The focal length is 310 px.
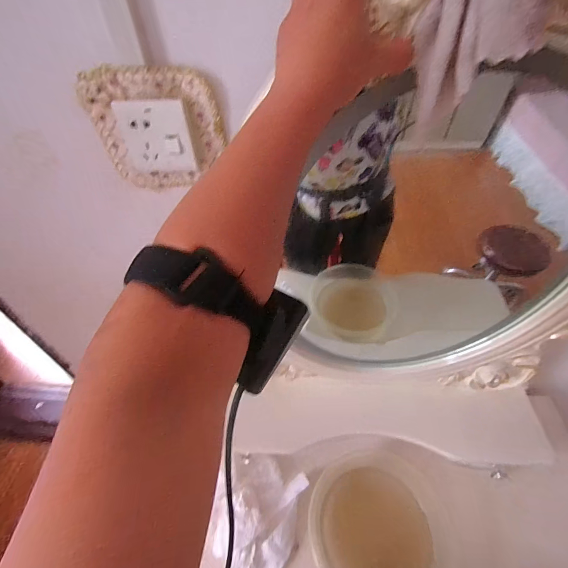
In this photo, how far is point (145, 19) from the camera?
12.61 inches

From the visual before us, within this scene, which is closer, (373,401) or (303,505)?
(303,505)

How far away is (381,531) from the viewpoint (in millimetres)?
615

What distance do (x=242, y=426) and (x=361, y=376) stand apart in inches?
12.60

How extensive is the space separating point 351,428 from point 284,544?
287 mm

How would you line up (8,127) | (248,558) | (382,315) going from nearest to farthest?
(8,127), (248,558), (382,315)

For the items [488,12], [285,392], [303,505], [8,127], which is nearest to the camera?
[488,12]

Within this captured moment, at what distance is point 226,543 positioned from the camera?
1.968 ft

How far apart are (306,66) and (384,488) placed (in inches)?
29.62

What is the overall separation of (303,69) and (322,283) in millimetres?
786

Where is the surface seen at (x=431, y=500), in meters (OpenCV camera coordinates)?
(0.299, 0.439, 0.623)

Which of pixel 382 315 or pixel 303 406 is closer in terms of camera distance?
pixel 303 406

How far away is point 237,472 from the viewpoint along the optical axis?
26.00 inches

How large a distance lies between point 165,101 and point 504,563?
0.907 metres

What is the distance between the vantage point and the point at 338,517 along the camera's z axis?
2.043 feet

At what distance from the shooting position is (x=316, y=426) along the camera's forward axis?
0.782m

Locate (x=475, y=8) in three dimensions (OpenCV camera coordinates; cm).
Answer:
(12.1, -17.3, 19.4)

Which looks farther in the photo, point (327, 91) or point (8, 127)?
point (8, 127)

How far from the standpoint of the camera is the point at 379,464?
0.666 metres

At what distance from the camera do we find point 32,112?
0.446 meters

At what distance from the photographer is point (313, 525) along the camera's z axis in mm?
604

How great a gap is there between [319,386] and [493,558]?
0.440 meters

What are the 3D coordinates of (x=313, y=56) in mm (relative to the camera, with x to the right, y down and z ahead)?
(19, -145, 197)
